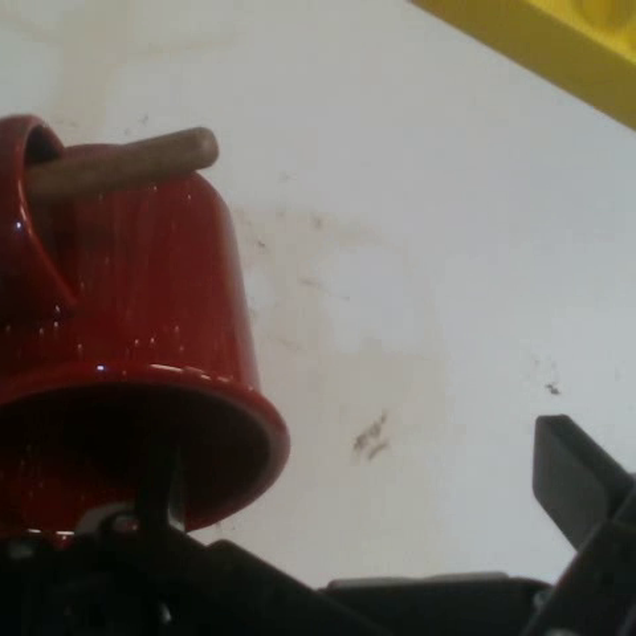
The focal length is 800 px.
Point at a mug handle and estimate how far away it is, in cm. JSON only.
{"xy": [16, 259], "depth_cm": 18.9}
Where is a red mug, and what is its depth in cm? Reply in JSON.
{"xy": [104, 343], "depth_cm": 19.7}
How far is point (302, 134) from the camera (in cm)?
44.5
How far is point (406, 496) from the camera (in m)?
0.340
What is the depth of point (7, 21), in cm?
42.9
